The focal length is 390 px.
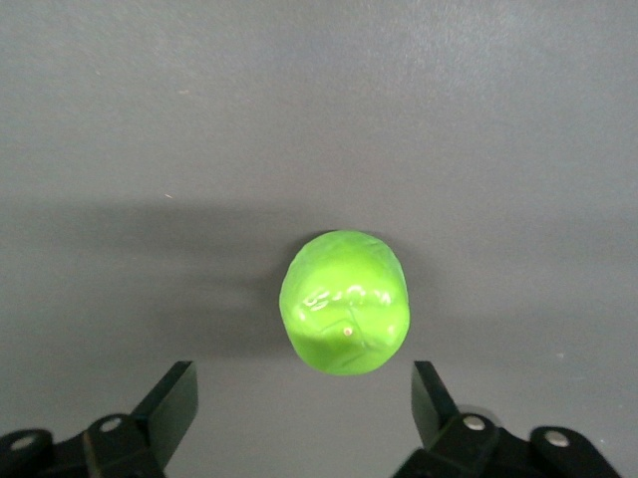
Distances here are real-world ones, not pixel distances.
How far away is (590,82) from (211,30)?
8.62 inches

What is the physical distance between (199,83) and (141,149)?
0.175 feet

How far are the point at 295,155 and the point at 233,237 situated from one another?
6.5 cm

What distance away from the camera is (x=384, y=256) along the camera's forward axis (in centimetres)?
20.4

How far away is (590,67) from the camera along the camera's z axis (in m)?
0.220

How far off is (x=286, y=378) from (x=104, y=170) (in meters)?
0.182

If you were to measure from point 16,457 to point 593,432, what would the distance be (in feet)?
1.160

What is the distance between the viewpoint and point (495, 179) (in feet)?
0.776

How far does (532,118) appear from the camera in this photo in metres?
0.227

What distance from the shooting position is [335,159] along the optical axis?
0.232 m

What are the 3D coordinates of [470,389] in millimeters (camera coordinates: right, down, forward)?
(107, 108, 277)

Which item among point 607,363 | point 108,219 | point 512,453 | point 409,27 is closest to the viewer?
point 512,453

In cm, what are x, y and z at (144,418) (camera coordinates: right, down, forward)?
(-5.3, 5.3, 11.5)

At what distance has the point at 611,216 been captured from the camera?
0.800 feet

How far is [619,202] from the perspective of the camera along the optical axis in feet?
0.791

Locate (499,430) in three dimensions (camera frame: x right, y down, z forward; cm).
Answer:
(5.0, 5.4, 10.8)

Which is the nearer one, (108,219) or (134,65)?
(134,65)

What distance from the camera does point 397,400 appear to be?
27.9 cm

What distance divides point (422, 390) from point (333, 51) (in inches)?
7.16

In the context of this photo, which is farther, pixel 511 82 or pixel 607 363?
pixel 607 363

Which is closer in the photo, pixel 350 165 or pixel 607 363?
pixel 350 165

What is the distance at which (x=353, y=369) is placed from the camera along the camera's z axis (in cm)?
19.4

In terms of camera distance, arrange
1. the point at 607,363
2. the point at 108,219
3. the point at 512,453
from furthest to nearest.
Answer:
the point at 607,363, the point at 108,219, the point at 512,453
